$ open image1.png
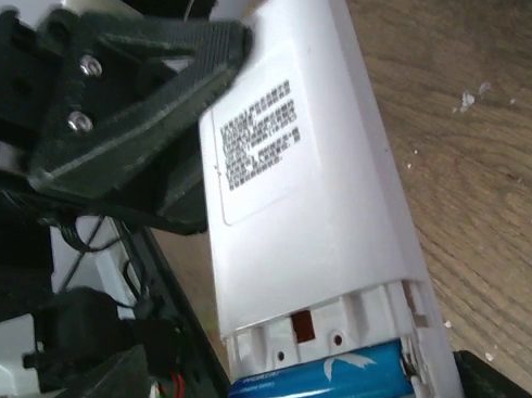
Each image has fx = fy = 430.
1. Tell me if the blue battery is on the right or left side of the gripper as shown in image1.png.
Right.
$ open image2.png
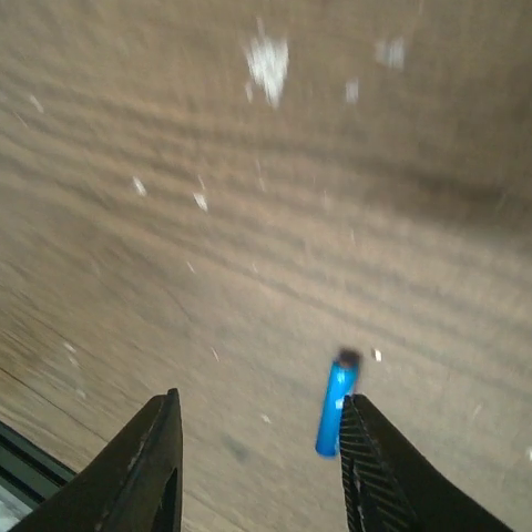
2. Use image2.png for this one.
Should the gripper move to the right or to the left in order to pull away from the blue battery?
Left.
